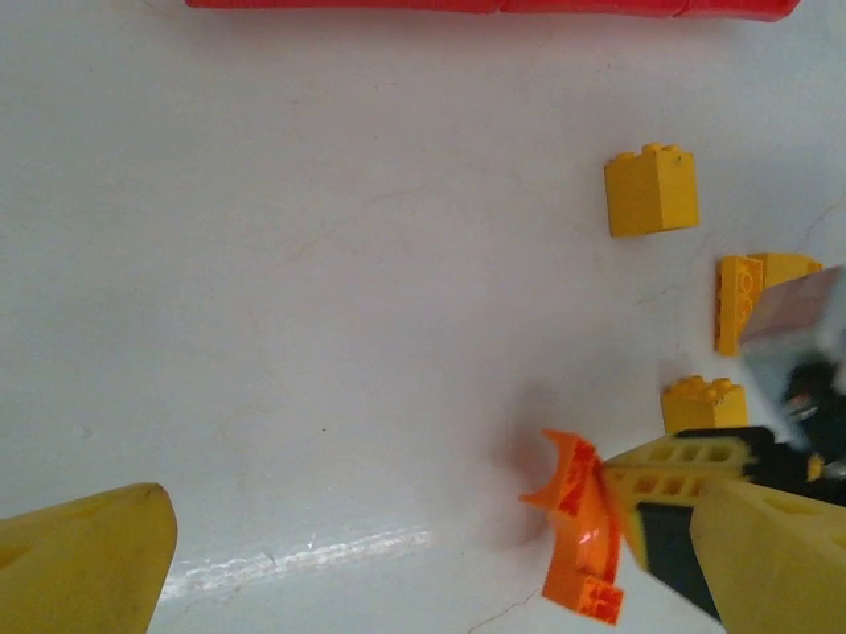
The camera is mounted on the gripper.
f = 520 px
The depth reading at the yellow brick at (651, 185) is 257 millimetres.
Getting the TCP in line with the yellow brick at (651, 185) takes 110 millimetres to the right and 19 millimetres up.
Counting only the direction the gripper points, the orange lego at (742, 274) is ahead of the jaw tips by 238 millimetres.
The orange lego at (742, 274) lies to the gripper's right.
